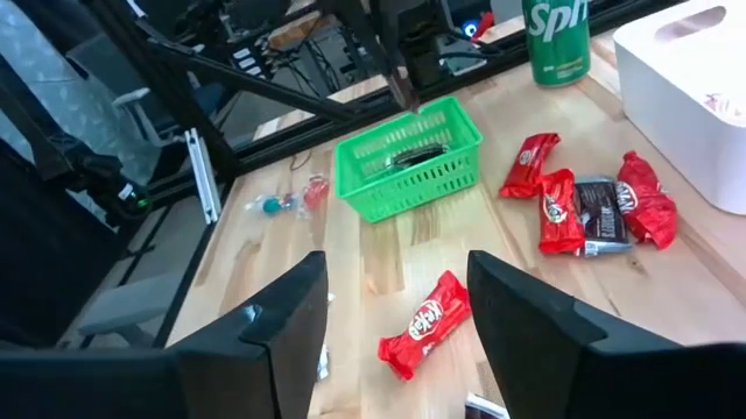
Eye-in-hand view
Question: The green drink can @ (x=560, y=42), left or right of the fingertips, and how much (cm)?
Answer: For the green drink can @ (x=560, y=42): 20.0cm to the right.

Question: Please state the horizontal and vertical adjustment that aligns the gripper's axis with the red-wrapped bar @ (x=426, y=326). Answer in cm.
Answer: In the gripper's frame, pointing the fingers straight at the red-wrapped bar @ (x=426, y=326) calls for a shift of 3.0cm to the right and 12.3cm down.

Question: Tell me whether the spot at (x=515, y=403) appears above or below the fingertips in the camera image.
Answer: The spot at (x=515, y=403) appears below the fingertips in the camera image.

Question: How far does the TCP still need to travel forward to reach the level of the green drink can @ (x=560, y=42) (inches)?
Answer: Looks like 14.2in.

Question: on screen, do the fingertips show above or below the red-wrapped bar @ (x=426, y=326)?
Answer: In the image, the fingertips are above the red-wrapped bar @ (x=426, y=326).

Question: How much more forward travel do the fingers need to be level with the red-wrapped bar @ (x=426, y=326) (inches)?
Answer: That'd be 5.2in.

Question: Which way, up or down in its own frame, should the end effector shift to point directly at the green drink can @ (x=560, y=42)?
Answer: In the gripper frame, the vertical direction toward the green drink can @ (x=560, y=42) is up.

